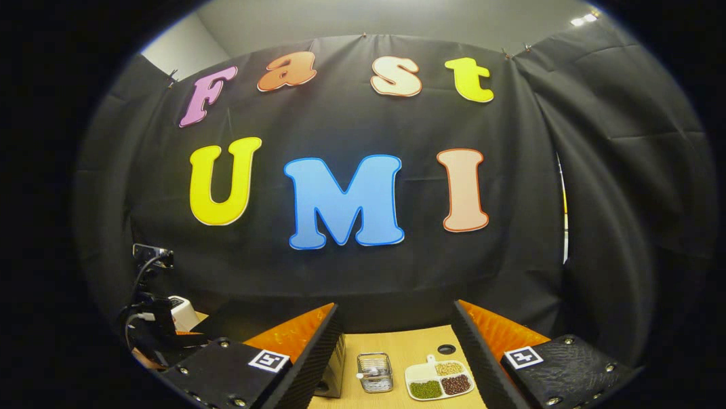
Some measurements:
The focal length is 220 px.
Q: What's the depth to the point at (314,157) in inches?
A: 24.6
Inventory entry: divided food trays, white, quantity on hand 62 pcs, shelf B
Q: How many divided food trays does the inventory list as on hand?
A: The inventory lists 62 pcs on hand.
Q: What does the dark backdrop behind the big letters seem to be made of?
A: Black fabric
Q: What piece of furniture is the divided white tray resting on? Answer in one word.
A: Table
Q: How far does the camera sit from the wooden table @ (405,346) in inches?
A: 19.4
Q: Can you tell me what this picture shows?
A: A wide-angle view from a gripper with orange-topped fingers shows colourful letters spelling "Fast UMI" on a black backdrop, above a light table with a wire basket and a divided tray of small beans or grains.
